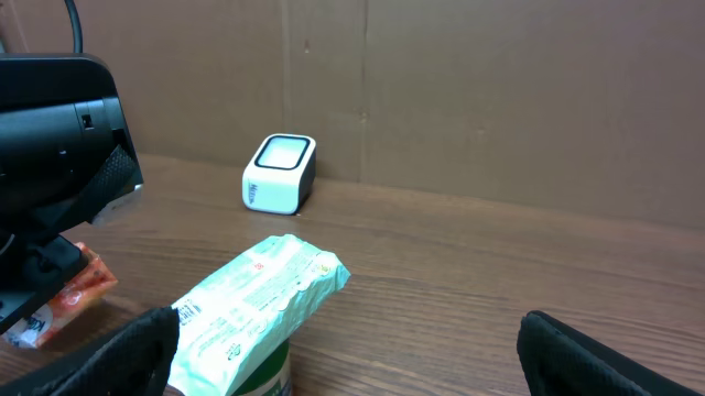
How should I move, left or right, to get my gripper in line with the barcode at column 190, row 309?
left
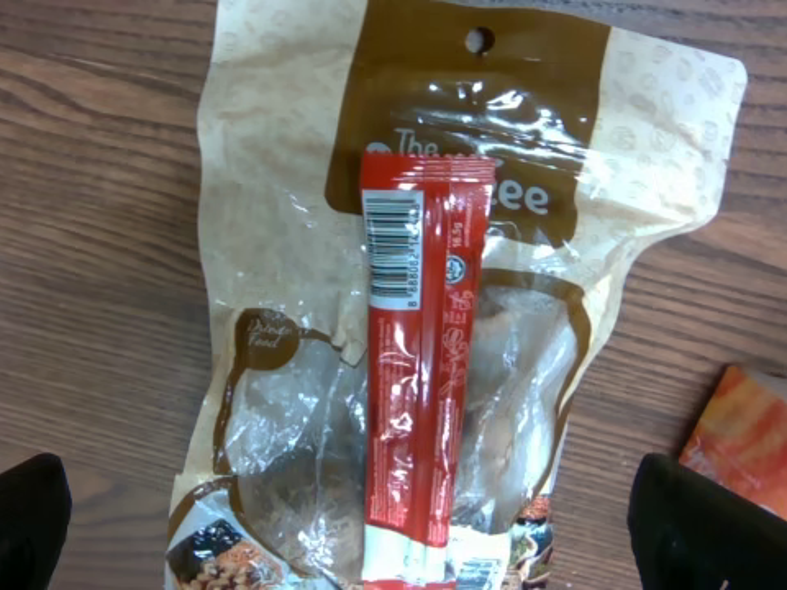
How should I move, left or right, to get my gripper in line with the thin red plastic stick packet at column 427, row 194?
right
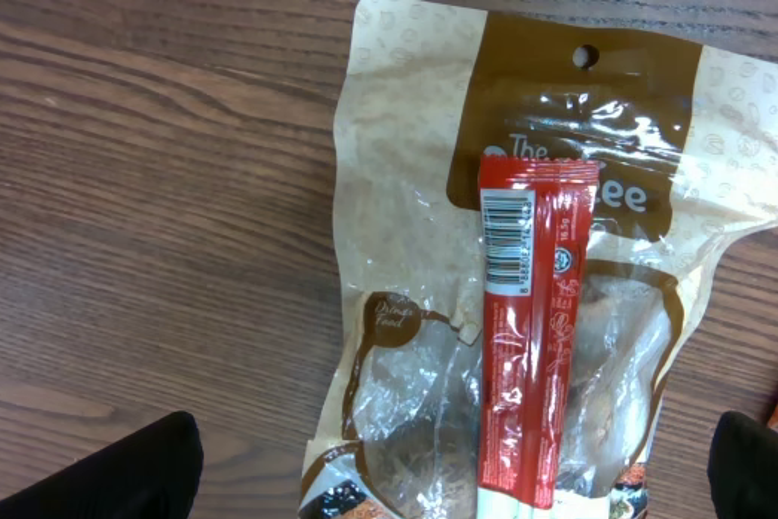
How should I move, left or right, to get my gripper in line with the thin red plastic stick packet at column 539, row 192?
right
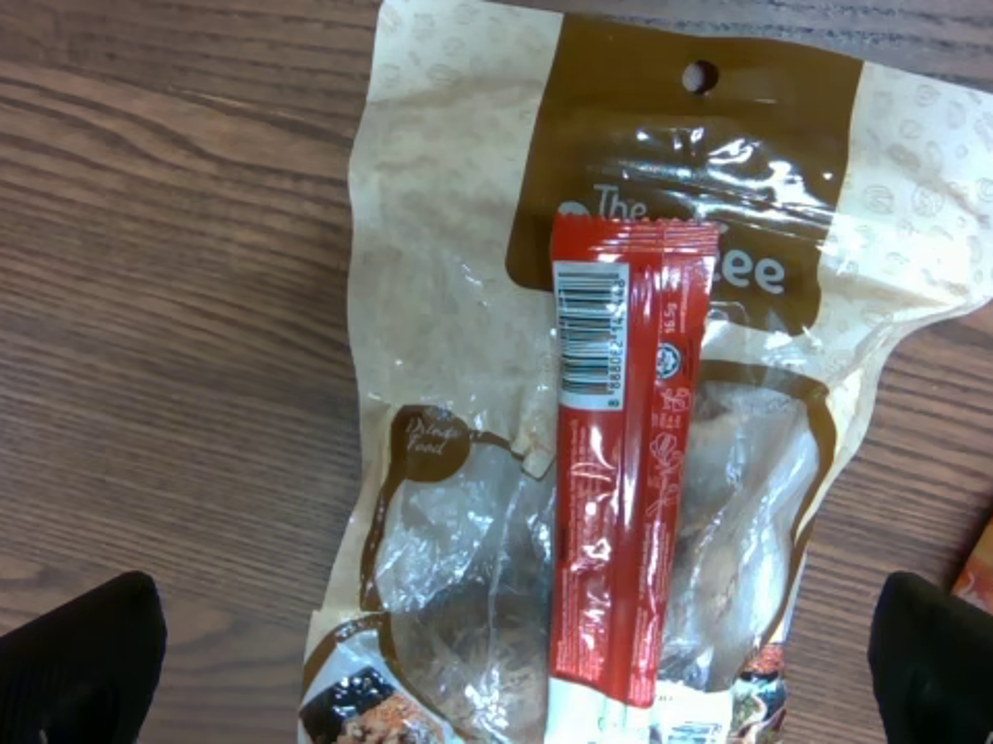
How should I move, left or right, to get my gripper in line with the thin red plastic stick packet at column 634, row 267?
right
